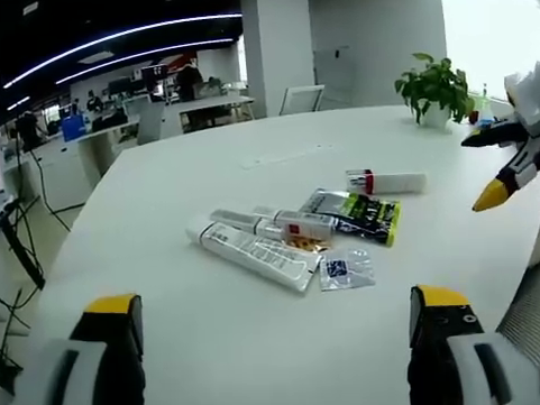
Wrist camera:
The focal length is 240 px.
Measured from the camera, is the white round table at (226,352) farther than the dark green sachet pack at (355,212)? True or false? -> False
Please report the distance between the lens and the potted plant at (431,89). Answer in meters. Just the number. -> 0.718
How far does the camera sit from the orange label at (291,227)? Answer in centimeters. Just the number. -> 32.5
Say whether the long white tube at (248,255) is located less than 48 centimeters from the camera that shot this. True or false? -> True
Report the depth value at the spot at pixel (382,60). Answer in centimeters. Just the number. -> 233.1
